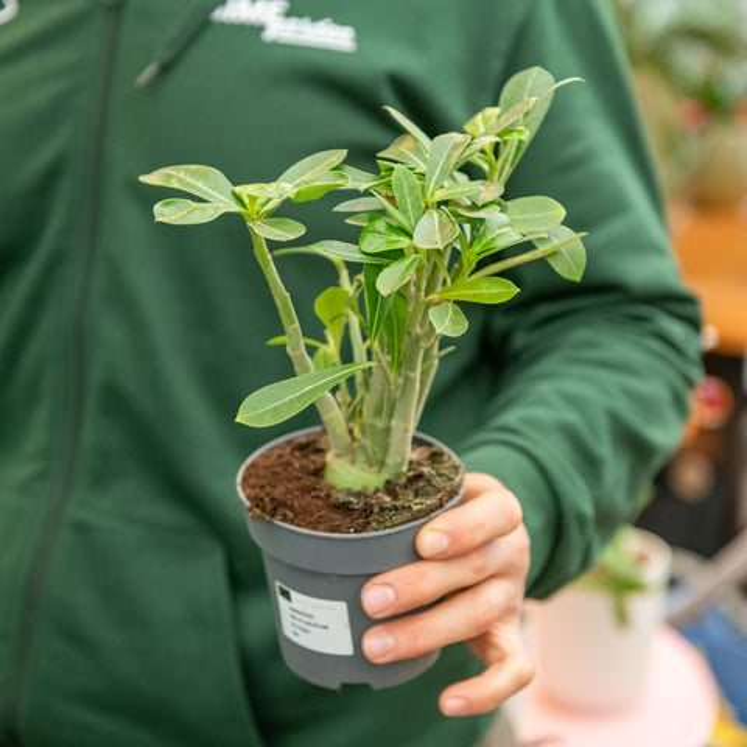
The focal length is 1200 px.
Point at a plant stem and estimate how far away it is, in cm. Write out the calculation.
Position in the image: (301, 350)
Edge pixels: (249, 227), (347, 458)
Span in the image = sqrt((347 - 249)**2 + (458 - 227)**2) = 251 px
True span ~ 11.1 cm
Distance = focal length * true span / span in the image = 1200 * 11.1 / 251 = 53.1 cm
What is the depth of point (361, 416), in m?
0.566
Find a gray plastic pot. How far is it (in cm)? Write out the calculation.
Position in the image: (333, 593)
Edge pixels: (296, 431), (355, 683)
Span in the image = sqrt((355 - 296)**2 + (683 - 431)**2) = 259 px
True span ~ 12.0 cm
Distance = focal length * true span / span in the image = 1200 * 12.0 / 259 = 55.6 cm
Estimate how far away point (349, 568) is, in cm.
53.7
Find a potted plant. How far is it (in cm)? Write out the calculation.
Position in the image: (385, 347)
Edge pixels: (296, 669), (515, 77)
Span in the image = sqrt((515 - 296)**2 + (669 - 77)**2) = 631 px
True span ~ 27.9 cm
Distance = focal length * true span / span in the image = 1200 * 27.9 / 631 = 53.1 cm
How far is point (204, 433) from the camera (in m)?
0.718
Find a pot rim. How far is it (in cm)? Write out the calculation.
Position in the image: (340, 534)
Edge pixels: (237, 483), (459, 500)
Span in the image = sqrt((459 - 237)**2 + (500 - 483)**2) = 223 px
True span ~ 9.8 cm
Distance = focal length * true span / span in the image = 1200 * 9.8 / 223 = 52.7 cm
